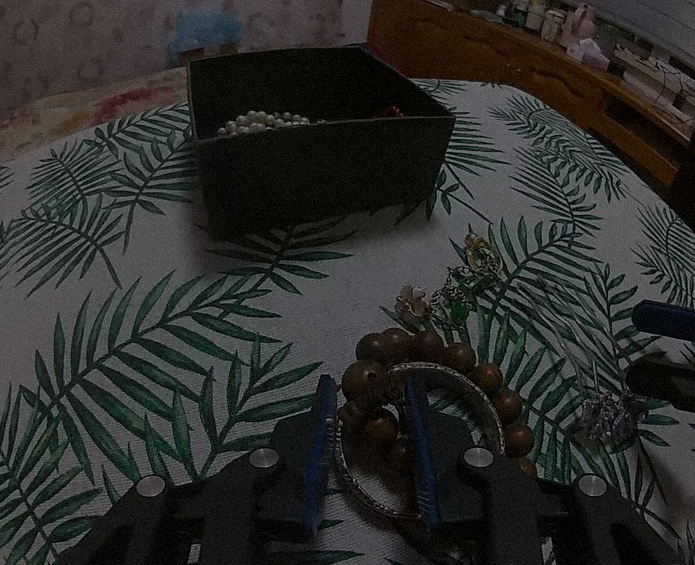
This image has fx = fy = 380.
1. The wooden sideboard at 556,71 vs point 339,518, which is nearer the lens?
point 339,518
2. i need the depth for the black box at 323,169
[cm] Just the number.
16.9
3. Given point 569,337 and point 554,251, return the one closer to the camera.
point 569,337
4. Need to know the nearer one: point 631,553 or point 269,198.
point 631,553
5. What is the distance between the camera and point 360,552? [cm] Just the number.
9.8
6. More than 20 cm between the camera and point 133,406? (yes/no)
No
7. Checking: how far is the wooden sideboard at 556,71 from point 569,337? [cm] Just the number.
135.6
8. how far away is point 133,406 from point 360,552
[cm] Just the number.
9.6
